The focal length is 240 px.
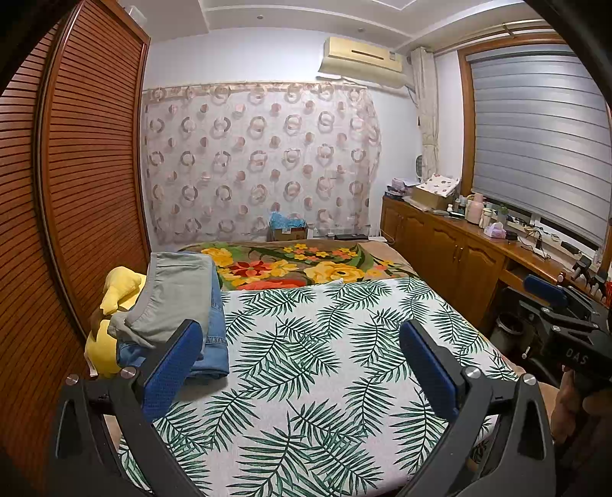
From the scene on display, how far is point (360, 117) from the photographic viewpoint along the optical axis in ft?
6.761

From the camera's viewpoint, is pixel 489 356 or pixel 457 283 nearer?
pixel 489 356

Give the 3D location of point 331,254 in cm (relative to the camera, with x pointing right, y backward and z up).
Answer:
(20.0, -152.7, 2.3)

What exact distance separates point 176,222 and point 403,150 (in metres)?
2.530

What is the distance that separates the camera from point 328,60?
1644 mm

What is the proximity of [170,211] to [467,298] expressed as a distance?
8.837 feet

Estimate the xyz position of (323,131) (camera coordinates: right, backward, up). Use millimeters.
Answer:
(228, -2074, 1230)

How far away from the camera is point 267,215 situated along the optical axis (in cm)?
229.0

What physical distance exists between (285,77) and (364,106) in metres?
0.860

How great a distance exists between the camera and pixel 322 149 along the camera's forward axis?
7.025 feet

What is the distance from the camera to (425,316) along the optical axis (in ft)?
1.622

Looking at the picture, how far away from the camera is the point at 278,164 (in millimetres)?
2133

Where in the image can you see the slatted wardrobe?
(77, 191)

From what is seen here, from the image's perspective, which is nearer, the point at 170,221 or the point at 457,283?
the point at 457,283

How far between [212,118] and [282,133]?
0.697m

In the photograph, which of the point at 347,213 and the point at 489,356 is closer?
the point at 489,356

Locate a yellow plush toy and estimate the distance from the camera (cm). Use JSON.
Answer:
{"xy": [115, 291], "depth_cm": 56.9}

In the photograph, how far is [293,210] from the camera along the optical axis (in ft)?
7.597

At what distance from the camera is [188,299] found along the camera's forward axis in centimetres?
37.6

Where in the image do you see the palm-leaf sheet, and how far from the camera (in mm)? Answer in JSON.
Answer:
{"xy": [306, 363], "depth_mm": 385}
